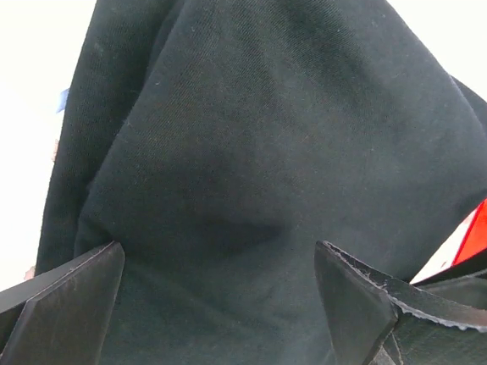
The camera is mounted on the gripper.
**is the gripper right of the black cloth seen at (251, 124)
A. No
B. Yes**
A. No

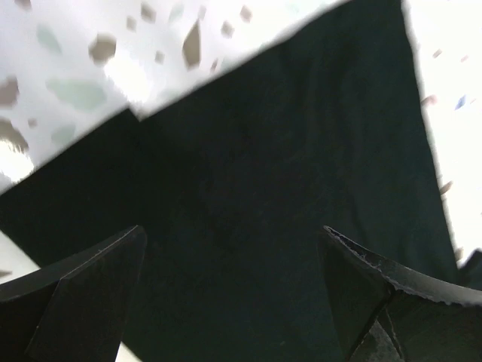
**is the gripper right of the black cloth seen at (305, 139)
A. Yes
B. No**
B. No

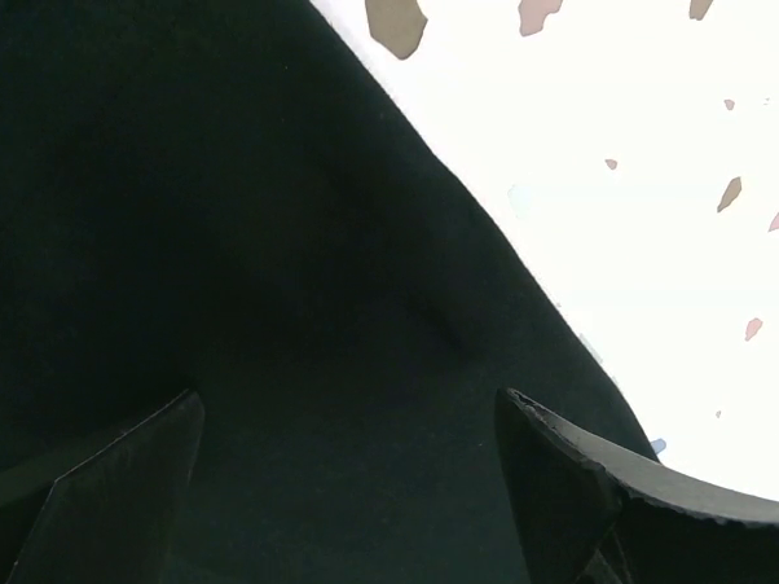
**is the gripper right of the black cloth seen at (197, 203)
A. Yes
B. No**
A. Yes

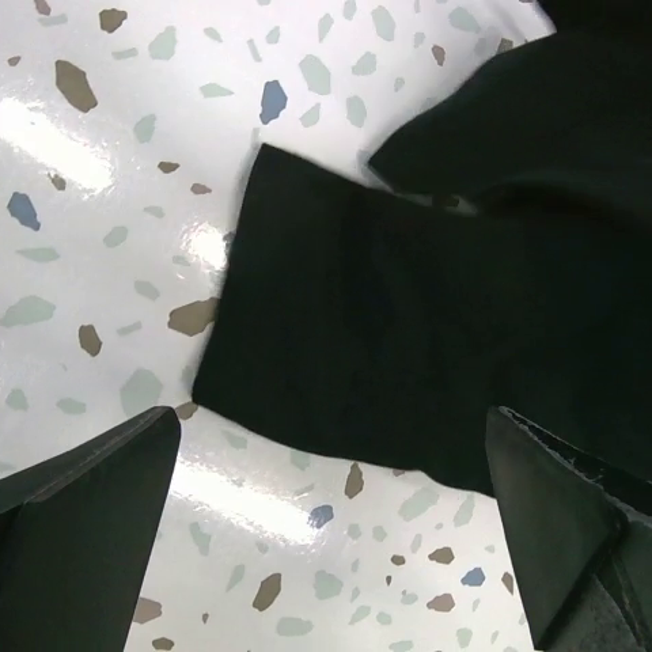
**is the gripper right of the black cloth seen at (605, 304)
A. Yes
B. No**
B. No

